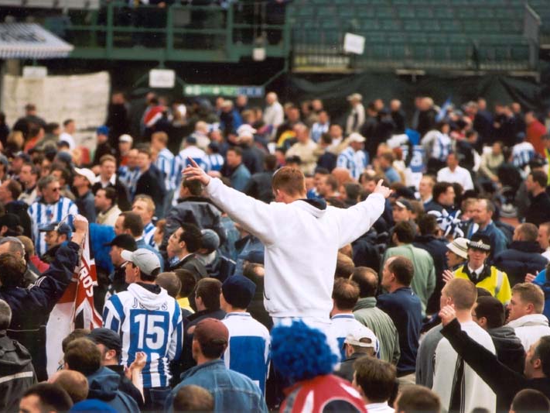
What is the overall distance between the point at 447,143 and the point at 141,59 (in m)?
13.6

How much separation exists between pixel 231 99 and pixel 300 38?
308 centimetres

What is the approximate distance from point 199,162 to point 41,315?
16.9 metres

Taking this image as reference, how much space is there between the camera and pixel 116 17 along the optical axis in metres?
52.4

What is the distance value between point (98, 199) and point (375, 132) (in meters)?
20.9

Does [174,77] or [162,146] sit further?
[174,77]

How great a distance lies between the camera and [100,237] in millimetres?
19098

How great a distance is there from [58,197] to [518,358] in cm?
1025

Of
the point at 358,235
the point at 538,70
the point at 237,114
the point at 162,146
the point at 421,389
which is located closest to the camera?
the point at 421,389

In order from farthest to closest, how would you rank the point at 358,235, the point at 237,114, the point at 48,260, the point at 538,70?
the point at 538,70 → the point at 237,114 → the point at 48,260 → the point at 358,235

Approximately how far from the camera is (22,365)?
13.0 meters

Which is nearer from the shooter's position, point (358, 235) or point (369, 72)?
point (358, 235)

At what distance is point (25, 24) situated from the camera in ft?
154

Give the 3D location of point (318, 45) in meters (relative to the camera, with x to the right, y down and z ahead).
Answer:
(1.19, -4.40, 54.87)

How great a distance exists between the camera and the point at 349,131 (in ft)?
156

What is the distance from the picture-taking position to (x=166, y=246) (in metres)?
21.6

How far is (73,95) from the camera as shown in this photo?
49.2 metres

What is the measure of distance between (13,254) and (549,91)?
4155 cm

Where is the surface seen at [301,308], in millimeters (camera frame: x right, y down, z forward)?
(163, 627, 12406)

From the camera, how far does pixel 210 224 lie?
74.3 feet

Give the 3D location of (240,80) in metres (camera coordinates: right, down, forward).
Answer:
(-0.92, -3.42, 54.38)

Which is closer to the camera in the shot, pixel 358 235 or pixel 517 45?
pixel 358 235

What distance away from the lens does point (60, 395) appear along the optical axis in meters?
9.47
